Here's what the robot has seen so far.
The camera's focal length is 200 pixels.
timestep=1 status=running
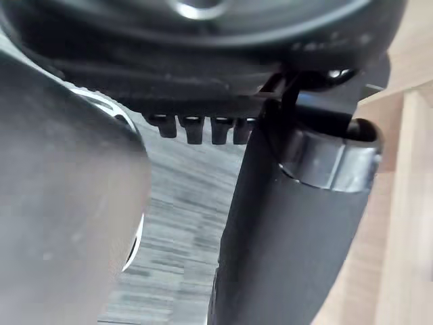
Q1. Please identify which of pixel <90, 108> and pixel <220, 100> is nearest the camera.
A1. pixel <220, 100>

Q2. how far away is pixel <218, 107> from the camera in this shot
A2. 0.073 m

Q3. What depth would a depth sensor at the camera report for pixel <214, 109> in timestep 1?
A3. 0.076 m

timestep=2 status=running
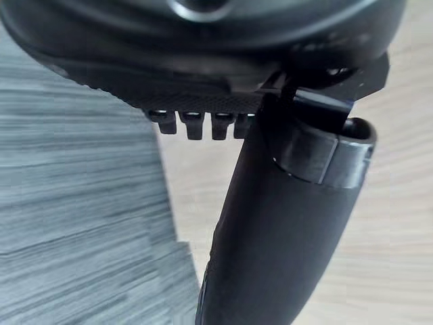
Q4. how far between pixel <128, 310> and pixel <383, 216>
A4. 0.633 m

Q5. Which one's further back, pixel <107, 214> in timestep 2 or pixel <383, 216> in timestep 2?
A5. pixel <107, 214> in timestep 2

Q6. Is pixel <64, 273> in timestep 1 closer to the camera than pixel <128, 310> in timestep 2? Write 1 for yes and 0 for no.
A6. 1

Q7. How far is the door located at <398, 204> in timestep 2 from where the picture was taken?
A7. 0.241 m

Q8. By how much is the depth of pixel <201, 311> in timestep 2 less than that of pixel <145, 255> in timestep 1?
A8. 0.487 m

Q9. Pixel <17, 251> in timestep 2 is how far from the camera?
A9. 0.446 m

